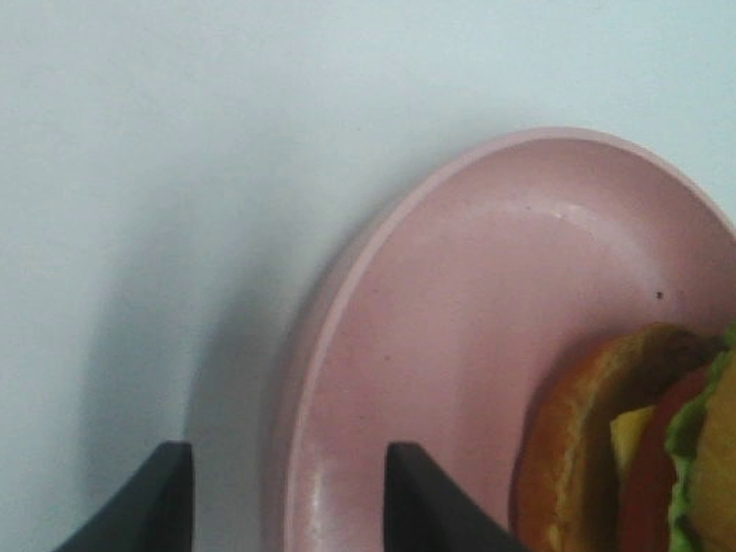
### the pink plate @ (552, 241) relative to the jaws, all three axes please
8.5 cm to the right, then 1.1 cm up, then 11.5 cm forward

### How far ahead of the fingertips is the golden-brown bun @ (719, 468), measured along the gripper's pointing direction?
~2.9 cm

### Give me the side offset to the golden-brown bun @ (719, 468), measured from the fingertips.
9.3 cm to the right

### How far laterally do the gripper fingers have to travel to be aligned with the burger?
8.4 cm to the right

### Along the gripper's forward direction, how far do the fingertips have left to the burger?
~4.5 cm

